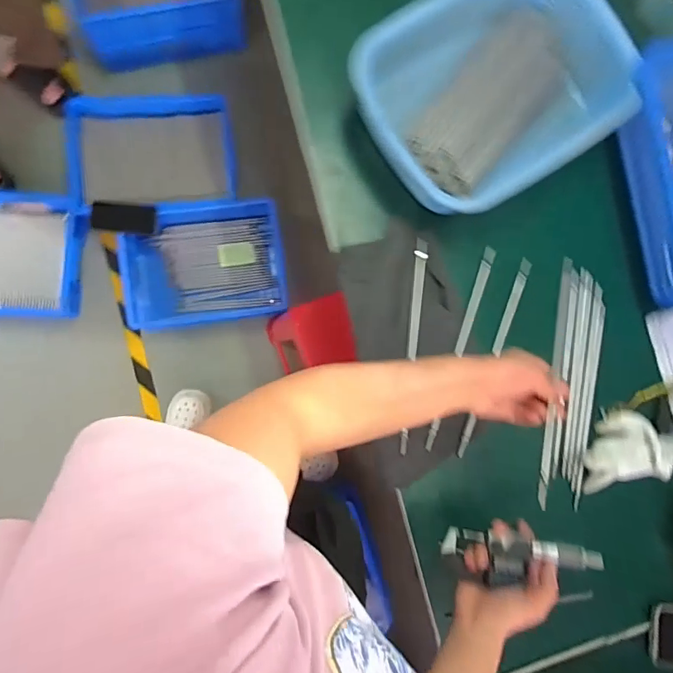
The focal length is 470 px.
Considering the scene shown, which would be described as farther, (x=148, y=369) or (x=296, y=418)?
(x=148, y=369)

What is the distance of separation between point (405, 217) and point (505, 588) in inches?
17.43

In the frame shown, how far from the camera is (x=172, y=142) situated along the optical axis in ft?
3.955

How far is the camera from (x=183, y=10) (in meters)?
1.240

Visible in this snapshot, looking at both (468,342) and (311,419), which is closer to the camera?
(311,419)

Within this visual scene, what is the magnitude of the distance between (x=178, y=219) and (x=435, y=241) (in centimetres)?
80.9

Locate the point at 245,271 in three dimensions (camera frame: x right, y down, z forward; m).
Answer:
(-0.249, -0.179, 1.294)

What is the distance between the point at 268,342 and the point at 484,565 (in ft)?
2.830

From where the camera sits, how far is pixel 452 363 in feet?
1.325

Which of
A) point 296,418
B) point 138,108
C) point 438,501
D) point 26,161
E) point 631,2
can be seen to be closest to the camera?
point 296,418

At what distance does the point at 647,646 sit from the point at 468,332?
18.00 inches

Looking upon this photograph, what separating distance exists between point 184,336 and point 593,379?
96.8cm

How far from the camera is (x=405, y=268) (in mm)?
614

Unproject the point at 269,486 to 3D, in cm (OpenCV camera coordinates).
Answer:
(-3.2, 7.3, 22.7)

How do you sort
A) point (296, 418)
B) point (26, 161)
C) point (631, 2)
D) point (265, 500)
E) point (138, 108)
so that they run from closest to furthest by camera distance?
point (265, 500), point (296, 418), point (631, 2), point (138, 108), point (26, 161)

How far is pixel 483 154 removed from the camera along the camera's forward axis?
615mm

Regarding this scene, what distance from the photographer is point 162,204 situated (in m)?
1.210

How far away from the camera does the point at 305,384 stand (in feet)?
1.103

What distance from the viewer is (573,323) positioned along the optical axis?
63.8 cm

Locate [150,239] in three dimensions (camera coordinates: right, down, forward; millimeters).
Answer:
(-499, -261, 1264)

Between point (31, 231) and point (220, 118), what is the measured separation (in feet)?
1.883

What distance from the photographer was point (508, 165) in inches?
23.37

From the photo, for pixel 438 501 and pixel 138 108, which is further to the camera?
pixel 138 108
